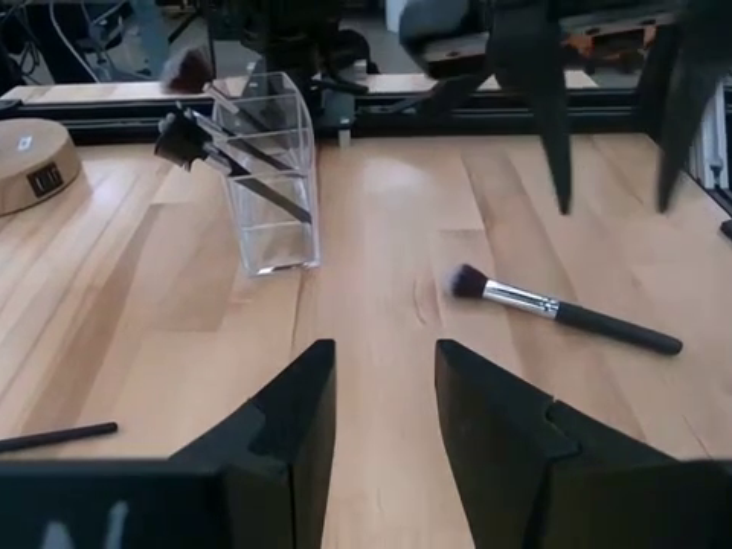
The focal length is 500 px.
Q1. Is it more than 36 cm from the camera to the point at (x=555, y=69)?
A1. No.

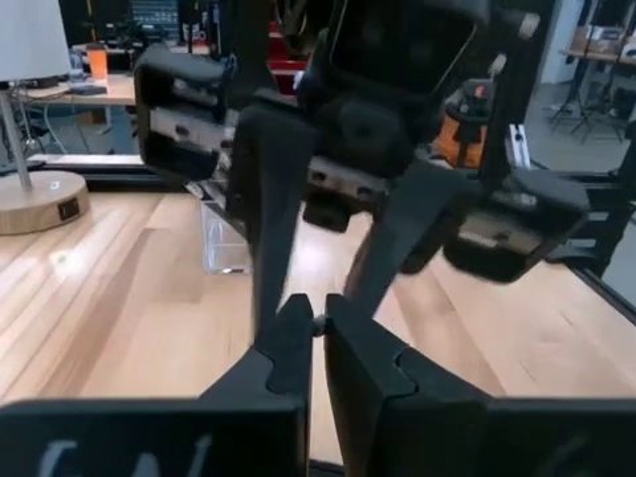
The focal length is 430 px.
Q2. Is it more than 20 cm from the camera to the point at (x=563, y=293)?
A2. Yes.

